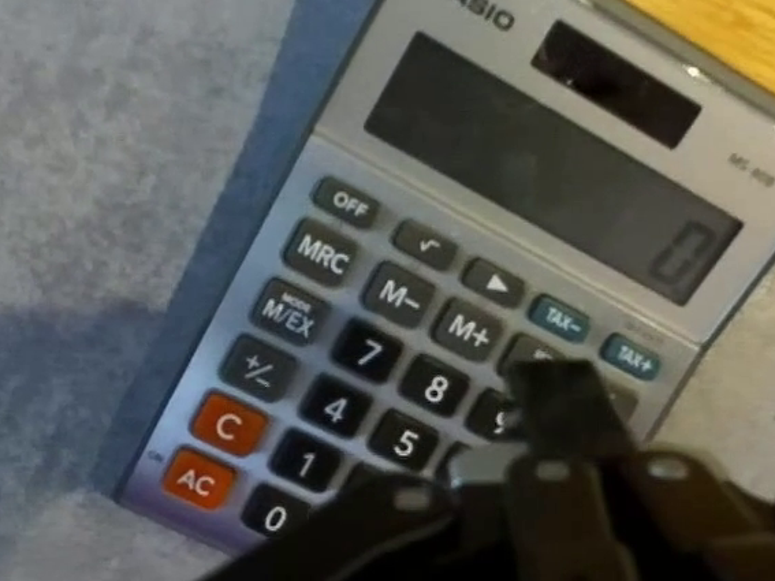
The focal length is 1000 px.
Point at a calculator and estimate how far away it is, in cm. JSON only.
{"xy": [480, 257], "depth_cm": 21.8}
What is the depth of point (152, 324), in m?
0.226
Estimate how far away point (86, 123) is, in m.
0.216
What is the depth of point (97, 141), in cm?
21.7
